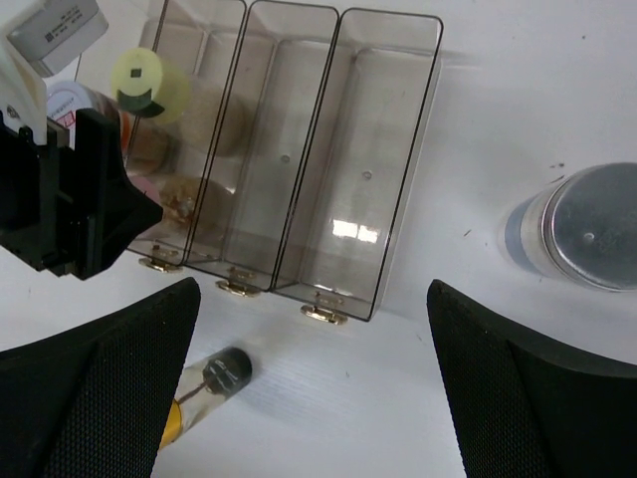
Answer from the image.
Say the depth of the grey-capped jar @ x=577, y=229. Answer in inches. 6.8
Need to know: does aligning with the grey-capped jar @ x=577, y=229 require a leftward move of the jaws? no
